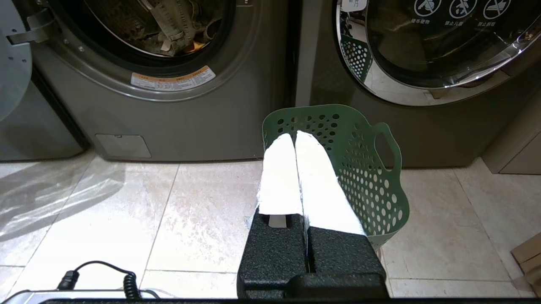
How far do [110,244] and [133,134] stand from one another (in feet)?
1.150

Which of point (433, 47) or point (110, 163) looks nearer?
point (433, 47)

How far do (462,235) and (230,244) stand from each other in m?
0.717

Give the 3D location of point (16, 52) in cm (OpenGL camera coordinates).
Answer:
(-59.5, 22.8, -63.1)

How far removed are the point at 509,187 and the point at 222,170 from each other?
102.6cm

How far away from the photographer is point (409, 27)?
62.8 centimetres

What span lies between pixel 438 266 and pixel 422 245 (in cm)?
6.8

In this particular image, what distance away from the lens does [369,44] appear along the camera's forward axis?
2.134ft

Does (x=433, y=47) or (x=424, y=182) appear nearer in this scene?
(x=433, y=47)

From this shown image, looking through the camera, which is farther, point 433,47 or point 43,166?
point 43,166

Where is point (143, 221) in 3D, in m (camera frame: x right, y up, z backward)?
(-0.407, -0.225, -0.860)

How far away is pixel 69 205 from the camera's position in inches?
35.39

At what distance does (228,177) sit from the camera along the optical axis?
98.0 cm

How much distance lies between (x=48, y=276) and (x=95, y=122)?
0.459 meters

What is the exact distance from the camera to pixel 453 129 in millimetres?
853

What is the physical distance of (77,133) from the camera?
99.2 cm

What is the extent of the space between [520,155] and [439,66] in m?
0.489

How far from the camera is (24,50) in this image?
0.635m

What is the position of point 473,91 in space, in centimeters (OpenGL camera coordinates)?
(53.7, 15.6, -72.0)

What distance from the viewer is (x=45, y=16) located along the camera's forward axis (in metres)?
0.652

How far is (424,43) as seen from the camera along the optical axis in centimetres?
65.9
